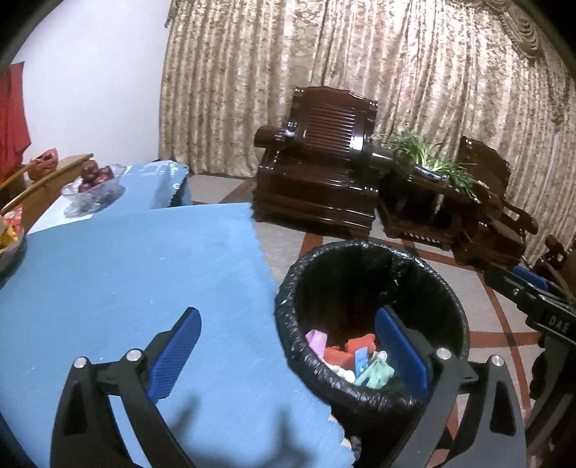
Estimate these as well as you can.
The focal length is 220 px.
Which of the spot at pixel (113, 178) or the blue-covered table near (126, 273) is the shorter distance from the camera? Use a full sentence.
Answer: When the spot at pixel (113, 178) and the blue-covered table near (126, 273) are compared by distance to the camera, the closer is the blue-covered table near (126, 273).
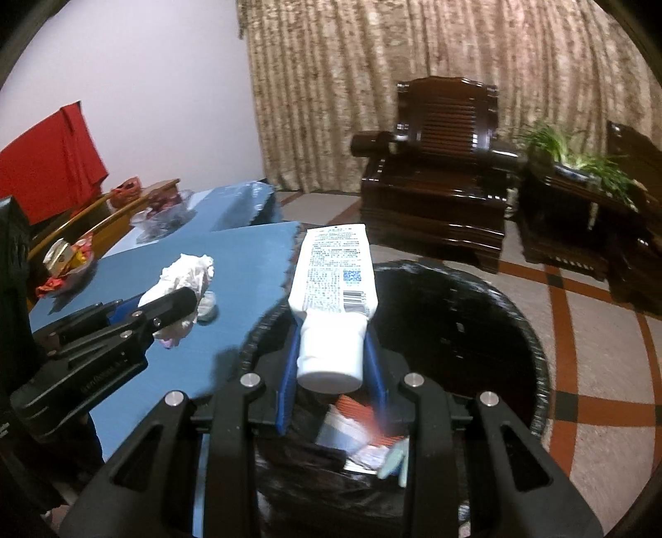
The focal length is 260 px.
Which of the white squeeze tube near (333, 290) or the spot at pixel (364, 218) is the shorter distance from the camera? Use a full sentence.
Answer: When the white squeeze tube near (333, 290) and the spot at pixel (364, 218) are compared by distance to the camera, the closer is the white squeeze tube near (333, 290).
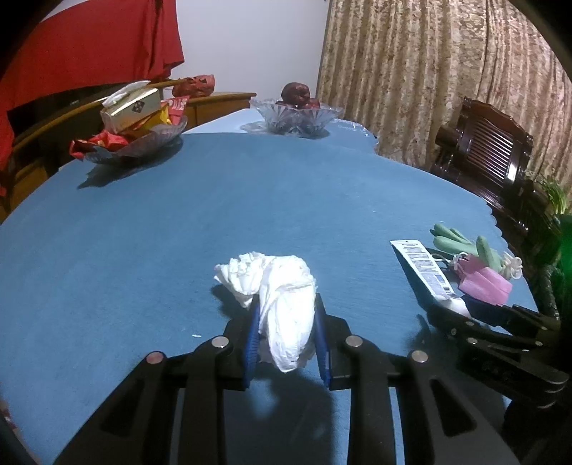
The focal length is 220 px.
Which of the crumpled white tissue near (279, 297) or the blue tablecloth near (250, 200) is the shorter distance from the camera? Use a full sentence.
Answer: When the crumpled white tissue near (279, 297) and the blue tablecloth near (250, 200) are compared by distance to the camera, the closer is the crumpled white tissue.
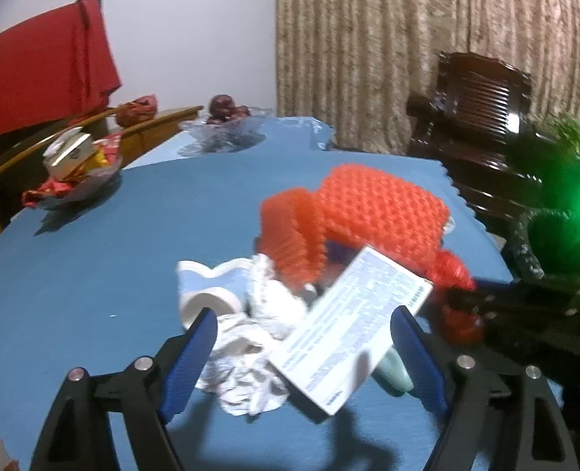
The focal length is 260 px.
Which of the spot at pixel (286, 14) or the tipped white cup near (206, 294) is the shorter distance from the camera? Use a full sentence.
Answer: When the spot at pixel (286, 14) and the tipped white cup near (206, 294) are compared by distance to the camera, the closer is the tipped white cup near (206, 294).
